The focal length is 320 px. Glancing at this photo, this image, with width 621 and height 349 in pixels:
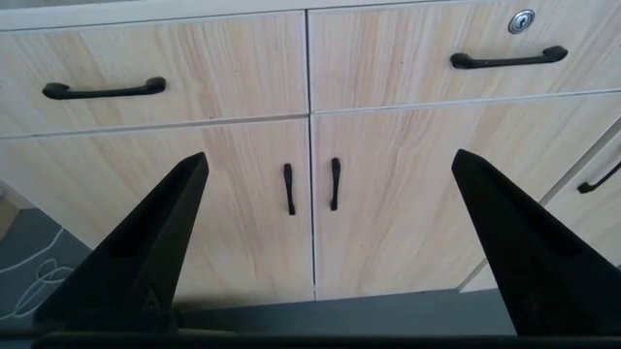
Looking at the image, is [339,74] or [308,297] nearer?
[339,74]

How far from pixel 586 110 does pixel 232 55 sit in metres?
0.544

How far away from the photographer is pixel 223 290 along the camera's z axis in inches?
37.95

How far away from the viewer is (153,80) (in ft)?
1.154

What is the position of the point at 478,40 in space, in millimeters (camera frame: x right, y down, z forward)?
(201, -155, 368)

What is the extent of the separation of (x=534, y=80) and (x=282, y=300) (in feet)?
2.863

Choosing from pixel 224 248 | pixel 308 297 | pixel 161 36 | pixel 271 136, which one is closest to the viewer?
pixel 161 36

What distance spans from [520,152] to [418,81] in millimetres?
299

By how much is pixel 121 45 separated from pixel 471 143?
51.6 centimetres

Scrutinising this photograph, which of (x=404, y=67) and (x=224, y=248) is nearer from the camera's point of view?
(x=404, y=67)

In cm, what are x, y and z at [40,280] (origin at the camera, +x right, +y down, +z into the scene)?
(-94.0, 38.3, 110.7)

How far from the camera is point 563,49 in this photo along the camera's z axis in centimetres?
38.0

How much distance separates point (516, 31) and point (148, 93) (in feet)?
1.406

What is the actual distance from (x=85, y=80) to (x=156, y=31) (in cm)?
11.0

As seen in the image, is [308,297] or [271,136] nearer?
[271,136]

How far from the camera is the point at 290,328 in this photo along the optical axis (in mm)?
945

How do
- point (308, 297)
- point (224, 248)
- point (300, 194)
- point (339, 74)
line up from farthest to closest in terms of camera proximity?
point (308, 297) → point (224, 248) → point (300, 194) → point (339, 74)

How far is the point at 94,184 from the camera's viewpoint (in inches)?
20.42

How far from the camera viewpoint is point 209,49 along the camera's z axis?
334mm

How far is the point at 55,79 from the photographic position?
343mm

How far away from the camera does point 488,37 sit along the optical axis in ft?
1.200

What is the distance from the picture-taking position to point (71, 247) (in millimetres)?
1169

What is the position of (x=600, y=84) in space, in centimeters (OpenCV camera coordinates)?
(42.2, -12.6, 45.0)
